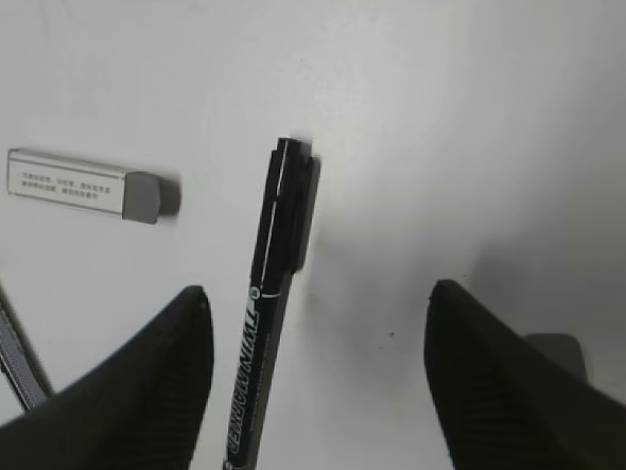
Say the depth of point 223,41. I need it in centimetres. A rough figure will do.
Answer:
16 cm.
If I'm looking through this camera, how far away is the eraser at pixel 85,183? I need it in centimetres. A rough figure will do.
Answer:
17 cm.
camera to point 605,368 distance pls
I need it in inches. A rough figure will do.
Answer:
6 in.
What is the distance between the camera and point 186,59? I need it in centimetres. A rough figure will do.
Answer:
16 cm.
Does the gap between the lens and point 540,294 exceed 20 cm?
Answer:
No.
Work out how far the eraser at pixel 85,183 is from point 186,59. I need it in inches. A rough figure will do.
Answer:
2 in.
